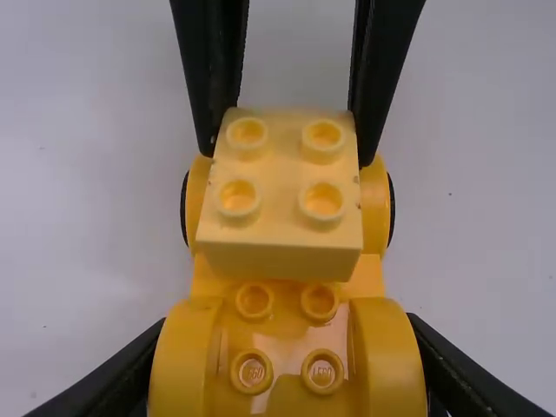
Tell me the distance between the camera and the pale yellow block seen at column 283, row 191. I need it in centimeters.
7.0 cm
Tell me the distance between the camera and the surface at column 280, row 355. I need it in centimeters.
7.9 cm
Tell me the distance between the camera and the surface at column 196, row 325. I need it in centimeters.
7.3 cm
